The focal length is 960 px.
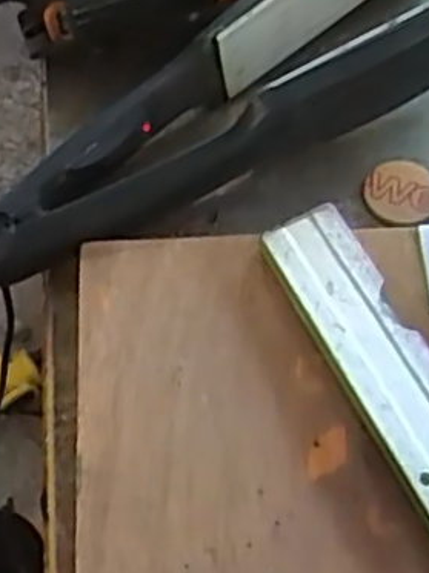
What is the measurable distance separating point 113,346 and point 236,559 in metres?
0.096

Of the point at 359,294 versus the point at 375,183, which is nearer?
the point at 359,294

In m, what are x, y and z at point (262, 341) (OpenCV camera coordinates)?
(0.019, 0.022, 0.394)

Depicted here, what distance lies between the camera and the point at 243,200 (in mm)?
449

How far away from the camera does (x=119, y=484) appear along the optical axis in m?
0.365

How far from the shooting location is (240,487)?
365 mm

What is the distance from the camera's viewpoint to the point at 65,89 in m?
0.499

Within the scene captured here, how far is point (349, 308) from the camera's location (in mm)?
387

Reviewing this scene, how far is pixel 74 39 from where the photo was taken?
0.468m

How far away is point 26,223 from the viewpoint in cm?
41.5

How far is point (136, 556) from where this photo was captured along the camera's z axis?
35.5 centimetres

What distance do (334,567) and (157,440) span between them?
0.078m

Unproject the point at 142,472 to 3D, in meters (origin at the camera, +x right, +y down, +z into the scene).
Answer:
(-0.027, 0.069, 0.367)

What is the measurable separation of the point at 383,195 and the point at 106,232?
0.128 m

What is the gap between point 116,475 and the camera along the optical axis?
0.366 m

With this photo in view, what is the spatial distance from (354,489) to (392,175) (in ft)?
0.504

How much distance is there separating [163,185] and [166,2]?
113 millimetres

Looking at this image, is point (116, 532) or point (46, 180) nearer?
point (116, 532)

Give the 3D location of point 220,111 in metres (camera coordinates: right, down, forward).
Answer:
(0.003, -0.087, 0.473)

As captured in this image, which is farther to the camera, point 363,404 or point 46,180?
point 46,180

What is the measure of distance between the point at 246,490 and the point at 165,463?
0.032 metres
